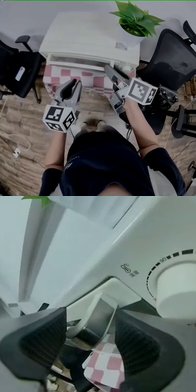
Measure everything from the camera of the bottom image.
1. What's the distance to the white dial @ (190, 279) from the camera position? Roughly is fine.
5 cm.
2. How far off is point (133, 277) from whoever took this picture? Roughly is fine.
8 cm.
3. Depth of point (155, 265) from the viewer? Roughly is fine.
6 cm.
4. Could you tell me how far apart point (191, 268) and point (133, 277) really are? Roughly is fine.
4 cm.
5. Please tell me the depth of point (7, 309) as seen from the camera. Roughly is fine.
382 cm.
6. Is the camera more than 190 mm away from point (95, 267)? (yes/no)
No.
